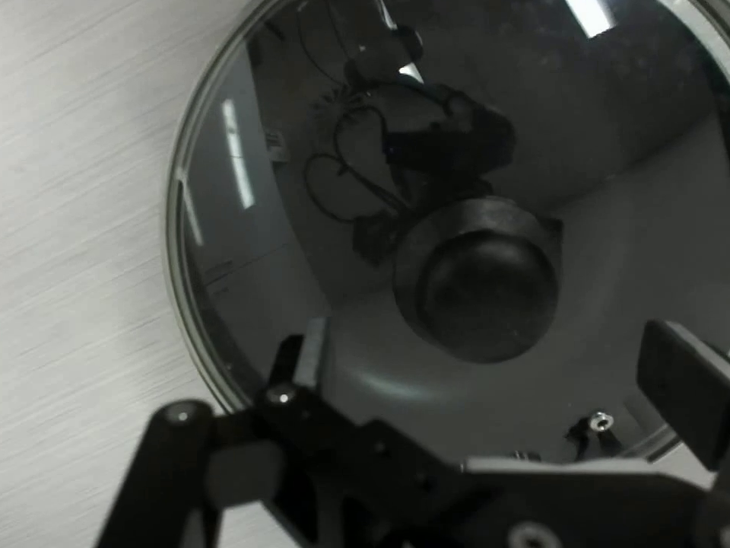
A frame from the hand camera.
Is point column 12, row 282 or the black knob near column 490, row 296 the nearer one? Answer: The black knob near column 490, row 296, I think.
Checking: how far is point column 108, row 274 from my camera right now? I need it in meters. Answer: 0.365 meters or so.
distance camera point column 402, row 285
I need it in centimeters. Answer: 22.0 centimeters or so.
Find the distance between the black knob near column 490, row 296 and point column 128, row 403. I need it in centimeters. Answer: It's about 28.9 centimeters.
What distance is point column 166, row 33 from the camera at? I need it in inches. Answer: Its depth is about 12.8 inches.
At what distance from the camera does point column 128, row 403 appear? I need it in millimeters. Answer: Its depth is about 390 millimeters.
